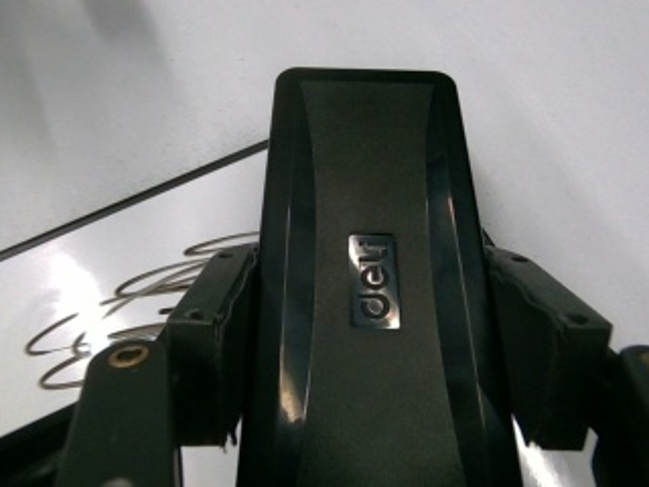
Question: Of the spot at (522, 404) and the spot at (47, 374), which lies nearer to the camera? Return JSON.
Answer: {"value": "spot at (522, 404)"}

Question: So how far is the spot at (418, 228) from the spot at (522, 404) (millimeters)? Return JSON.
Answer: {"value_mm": 35}

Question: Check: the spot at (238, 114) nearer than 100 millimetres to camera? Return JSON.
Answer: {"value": false}

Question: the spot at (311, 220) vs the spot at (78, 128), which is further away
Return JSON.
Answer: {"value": "spot at (78, 128)"}

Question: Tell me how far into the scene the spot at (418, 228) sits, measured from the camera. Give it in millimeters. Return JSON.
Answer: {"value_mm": 86}

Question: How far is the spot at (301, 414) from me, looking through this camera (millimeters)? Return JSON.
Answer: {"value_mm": 74}

